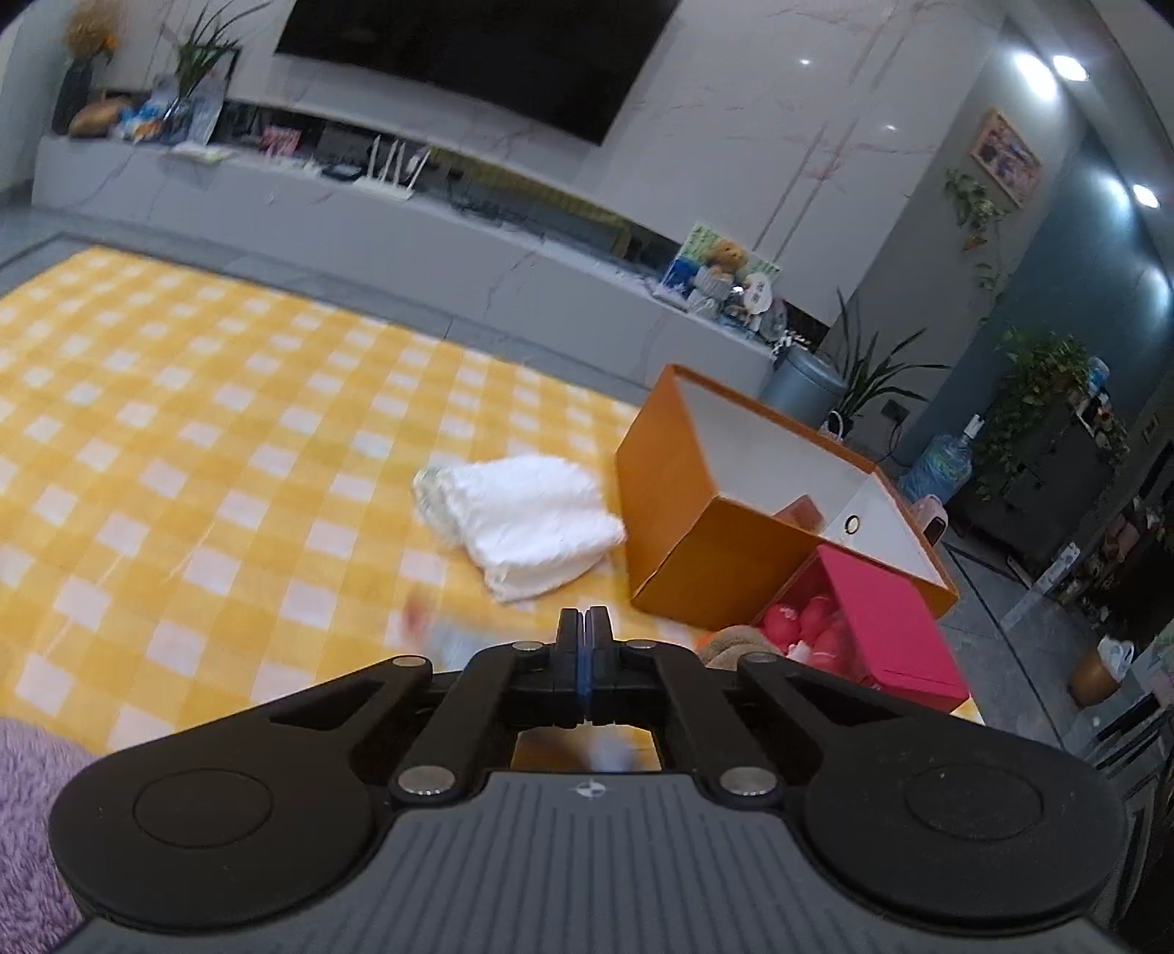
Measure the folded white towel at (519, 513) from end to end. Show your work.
Real span ~ 11.0 cm
Edges: (484, 461), (566, 584)
Span in pixels = sqrt((566 - 484)**2 + (584 - 461)**2) = 148 px
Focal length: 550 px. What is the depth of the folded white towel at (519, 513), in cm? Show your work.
Depth = focal length * real span / span in pixels = 550 * 11.0 / 148 = 40.9 cm
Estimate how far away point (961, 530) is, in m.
2.439
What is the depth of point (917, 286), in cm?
192.0
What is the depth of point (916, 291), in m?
1.934
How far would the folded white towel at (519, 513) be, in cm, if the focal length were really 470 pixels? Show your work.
Depth = focal length * real span / span in pixels = 470 * 11.0 / 148 = 34.9 cm
